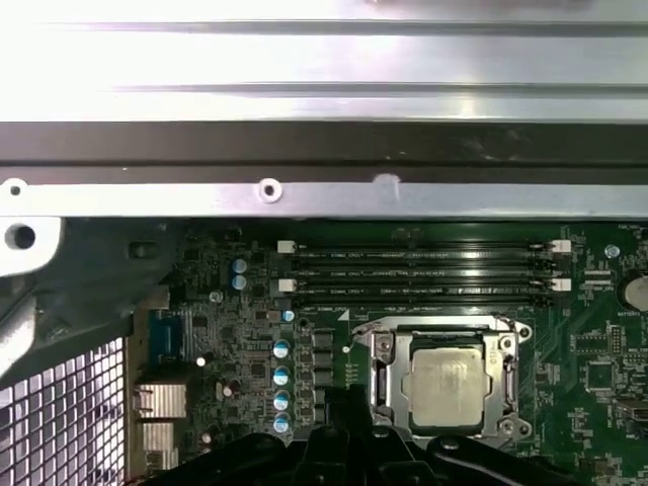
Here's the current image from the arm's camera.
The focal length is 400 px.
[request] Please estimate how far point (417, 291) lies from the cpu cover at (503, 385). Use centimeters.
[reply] Approximately 7.1 centimeters.
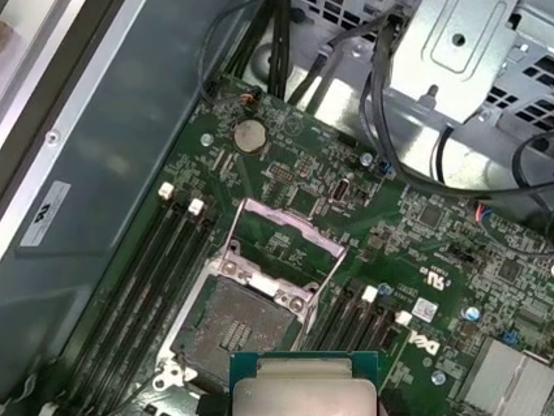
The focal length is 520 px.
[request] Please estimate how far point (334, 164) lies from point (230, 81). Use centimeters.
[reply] Approximately 8.5 centimeters.
